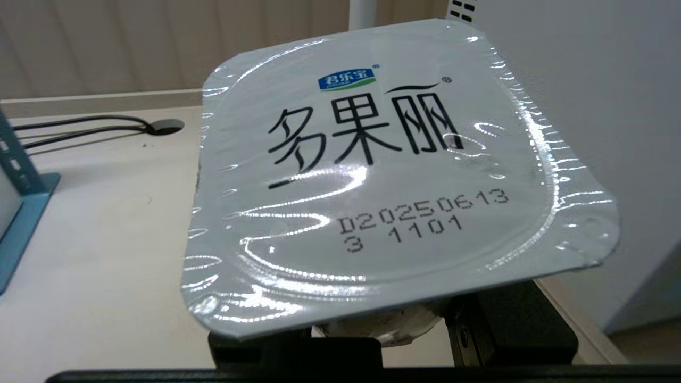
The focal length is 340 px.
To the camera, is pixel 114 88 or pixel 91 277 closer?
pixel 91 277

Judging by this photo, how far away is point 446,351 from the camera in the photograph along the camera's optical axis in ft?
0.887

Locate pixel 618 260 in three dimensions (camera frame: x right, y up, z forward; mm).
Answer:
(183, -45, 227)

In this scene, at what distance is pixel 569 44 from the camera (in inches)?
9.46

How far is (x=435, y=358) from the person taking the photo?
0.872ft

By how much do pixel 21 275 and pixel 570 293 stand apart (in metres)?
0.479

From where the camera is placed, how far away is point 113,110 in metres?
0.594

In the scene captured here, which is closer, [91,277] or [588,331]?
[588,331]

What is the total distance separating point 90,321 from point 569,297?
388 mm

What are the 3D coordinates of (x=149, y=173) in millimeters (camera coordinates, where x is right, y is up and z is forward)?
(-255, 26, 459)

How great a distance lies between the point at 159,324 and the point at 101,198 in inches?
8.49

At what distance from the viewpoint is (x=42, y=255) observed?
0.340 metres

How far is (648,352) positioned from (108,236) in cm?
50.6

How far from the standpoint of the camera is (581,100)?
237 millimetres

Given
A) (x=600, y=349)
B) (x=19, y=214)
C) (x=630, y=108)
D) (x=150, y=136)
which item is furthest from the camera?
(x=150, y=136)

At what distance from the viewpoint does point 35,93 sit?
0.562m

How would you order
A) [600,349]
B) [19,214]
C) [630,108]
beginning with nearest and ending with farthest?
[630,108], [600,349], [19,214]

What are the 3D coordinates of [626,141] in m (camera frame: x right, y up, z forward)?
(0.175, 0.032, 0.211)

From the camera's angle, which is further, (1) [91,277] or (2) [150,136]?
(2) [150,136]

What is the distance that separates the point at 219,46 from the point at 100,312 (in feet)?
1.526

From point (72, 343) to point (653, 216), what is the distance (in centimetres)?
41.2

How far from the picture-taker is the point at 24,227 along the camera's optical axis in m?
0.364

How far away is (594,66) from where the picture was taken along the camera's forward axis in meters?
0.225
